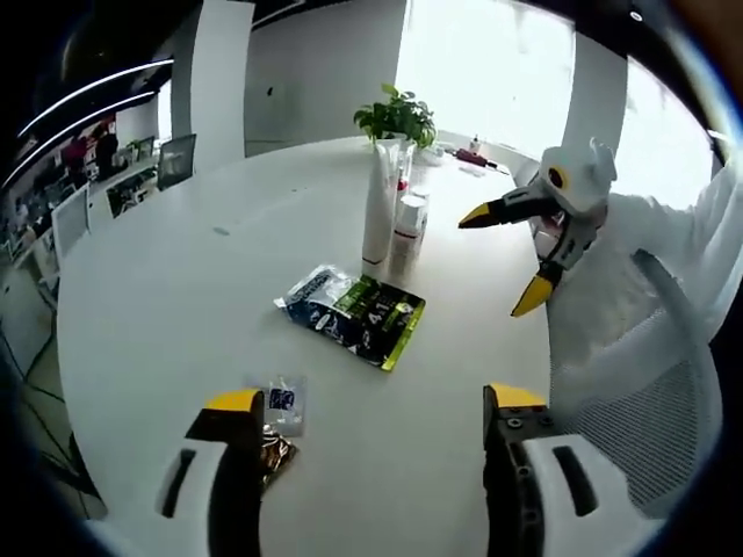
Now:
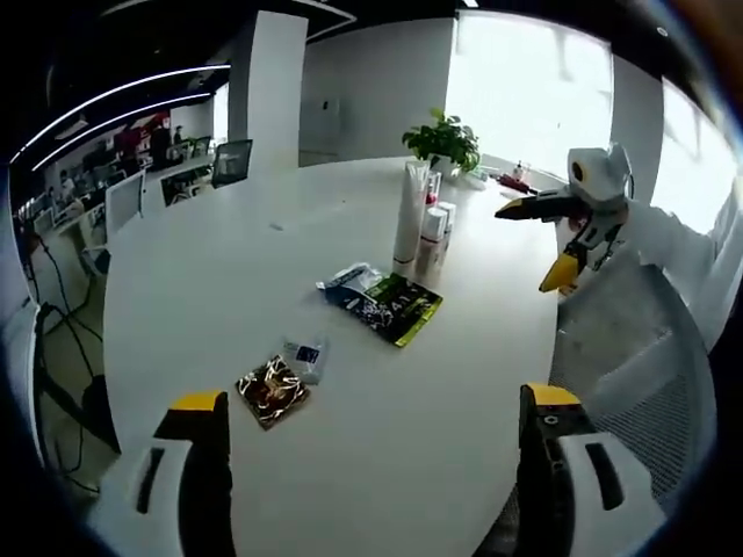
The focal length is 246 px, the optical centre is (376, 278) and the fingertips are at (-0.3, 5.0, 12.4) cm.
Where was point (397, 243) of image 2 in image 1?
[366, 240]
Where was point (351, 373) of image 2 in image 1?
[337, 414]
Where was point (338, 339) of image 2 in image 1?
[314, 370]
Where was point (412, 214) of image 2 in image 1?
[383, 205]
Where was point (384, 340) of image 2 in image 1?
[367, 364]
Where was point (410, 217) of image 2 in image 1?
[380, 209]
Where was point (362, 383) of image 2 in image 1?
[353, 425]
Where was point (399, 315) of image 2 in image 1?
[380, 329]
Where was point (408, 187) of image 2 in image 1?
[377, 174]
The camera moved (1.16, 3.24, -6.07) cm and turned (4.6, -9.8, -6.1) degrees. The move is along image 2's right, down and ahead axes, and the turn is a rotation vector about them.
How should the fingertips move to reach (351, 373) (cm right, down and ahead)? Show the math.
Same point in image 1: (337, 414)
Lens distortion: too large to triangulate
Depth by eye ≈ 24.9 cm
Right of the camera ≈ -2.7 cm
Down from the camera ≈ 10.2 cm
Offset = (right, down, depth) - fingertips = (-2.7, 10.2, 24.9) - (-0.3, 5.0, 12.4) = (-2.4, 5.2, 12.5) cm
Would the fingertips close on that exact spot? no
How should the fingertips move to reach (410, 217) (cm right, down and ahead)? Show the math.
Same point in image 1: (380, 209)
Lens distortion: small
Without the rotation = (380, 209) rotated by (-4.6, 9.8, 6.1) degrees = (428, 232)
Parallax in x = 428 - 410 = 18 px
Pixels from centre = 428 - 376 = 52 px
Depth = (focal length · move right - pixels from centre · move ahead) / parallax = (246 · 1.16 - 52 · (-6.07)) / 18 = (285.36 - (-315.64)) / 18 = 601 / 18 = 33.4 cm
Right of the camera ≈ 4.8 cm
Down from the camera ≈ -8.5 cm
Offset = (right, down, depth) - fingertips = (4.8, -8.5, 33.4) - (-0.3, 5.0, 12.4) = (5.1, -13.5, 21.0) cm
Would the fingertips close on that exact spot? no
